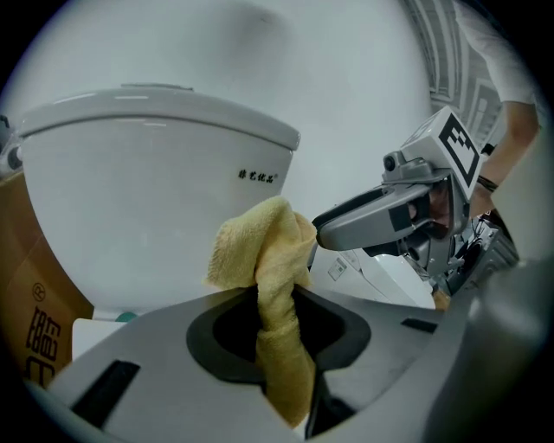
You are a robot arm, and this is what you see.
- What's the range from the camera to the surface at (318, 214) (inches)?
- 24.5in
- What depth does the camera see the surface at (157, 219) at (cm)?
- 10.8cm
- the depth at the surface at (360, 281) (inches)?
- 18.0in
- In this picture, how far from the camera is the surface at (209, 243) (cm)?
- 15.7cm
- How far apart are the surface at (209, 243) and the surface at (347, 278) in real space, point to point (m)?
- 0.574m
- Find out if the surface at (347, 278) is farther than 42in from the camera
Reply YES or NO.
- NO
